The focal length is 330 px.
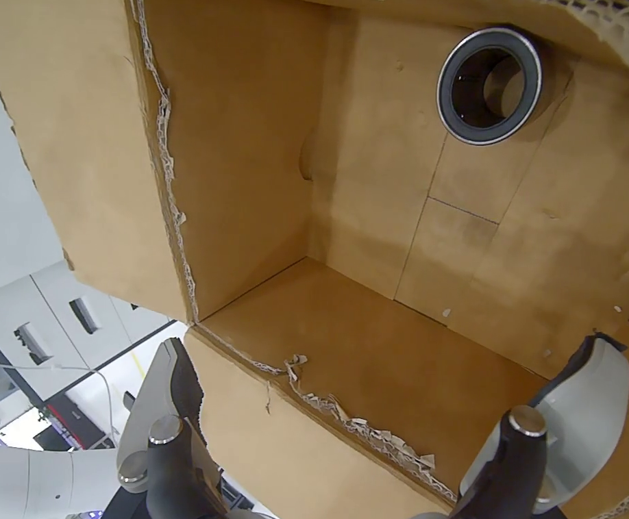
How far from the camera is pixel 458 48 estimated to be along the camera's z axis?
0.176 m

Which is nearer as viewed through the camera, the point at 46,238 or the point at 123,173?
the point at 123,173

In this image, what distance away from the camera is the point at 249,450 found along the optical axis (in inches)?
10.58

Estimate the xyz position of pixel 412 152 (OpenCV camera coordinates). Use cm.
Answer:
(7.7, -8.3, 26.6)

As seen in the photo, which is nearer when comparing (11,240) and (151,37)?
(151,37)

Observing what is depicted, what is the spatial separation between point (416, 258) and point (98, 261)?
270 millimetres

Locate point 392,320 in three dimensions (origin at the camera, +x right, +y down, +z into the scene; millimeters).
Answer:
(75, 61, 316)

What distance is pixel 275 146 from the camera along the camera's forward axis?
0.275 m

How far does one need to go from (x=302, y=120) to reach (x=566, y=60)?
185 millimetres

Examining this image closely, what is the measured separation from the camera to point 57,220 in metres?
0.274

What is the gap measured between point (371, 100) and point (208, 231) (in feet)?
0.531

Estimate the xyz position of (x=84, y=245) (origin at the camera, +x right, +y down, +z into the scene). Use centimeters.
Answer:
(-18.2, -1.0, 27.9)

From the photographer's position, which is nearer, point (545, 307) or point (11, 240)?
point (545, 307)

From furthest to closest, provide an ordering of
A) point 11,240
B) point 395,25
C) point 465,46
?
point 11,240
point 395,25
point 465,46

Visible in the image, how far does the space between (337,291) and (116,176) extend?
0.674ft

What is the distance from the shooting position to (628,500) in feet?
0.382

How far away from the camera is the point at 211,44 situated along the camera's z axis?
0.204m

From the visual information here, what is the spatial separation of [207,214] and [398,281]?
184mm

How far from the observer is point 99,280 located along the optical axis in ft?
0.981

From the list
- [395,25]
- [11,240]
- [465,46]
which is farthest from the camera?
[11,240]

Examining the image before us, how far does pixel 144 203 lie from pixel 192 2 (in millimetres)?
118

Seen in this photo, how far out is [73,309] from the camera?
0.870 m

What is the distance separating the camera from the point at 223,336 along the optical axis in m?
0.279
